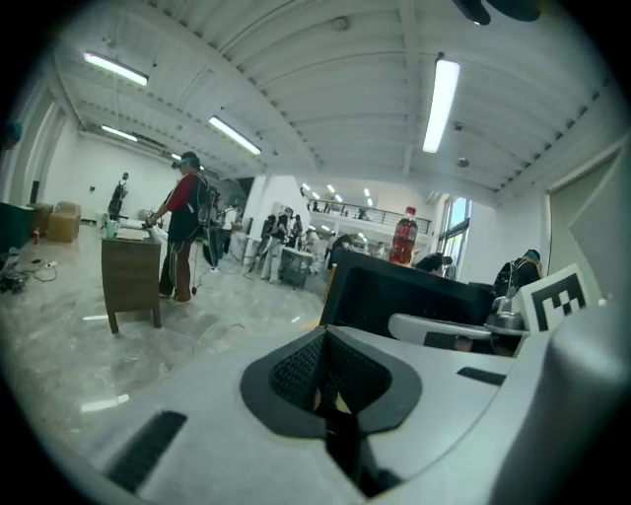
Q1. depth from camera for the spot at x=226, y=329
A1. 127.0 cm

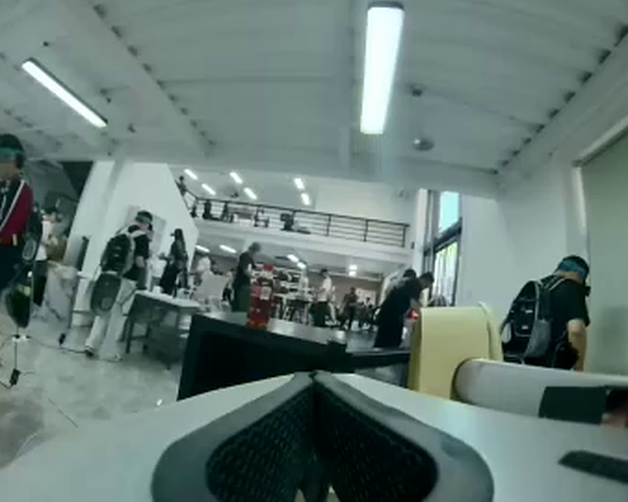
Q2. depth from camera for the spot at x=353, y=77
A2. 209.2 cm

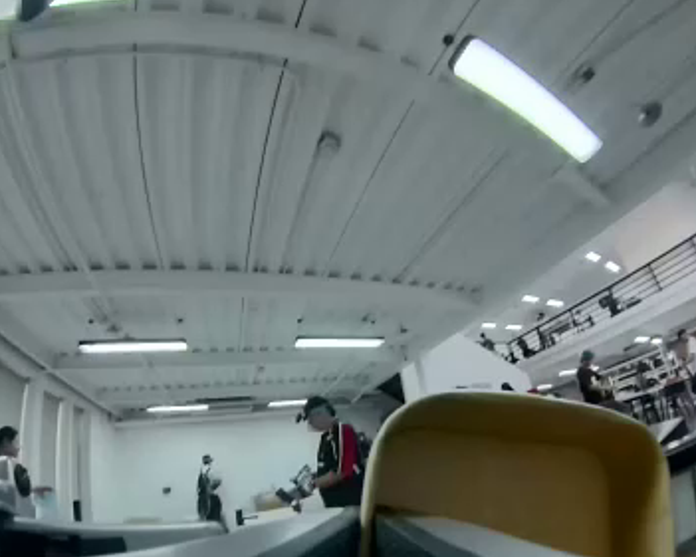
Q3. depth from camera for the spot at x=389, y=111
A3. 179.8 cm

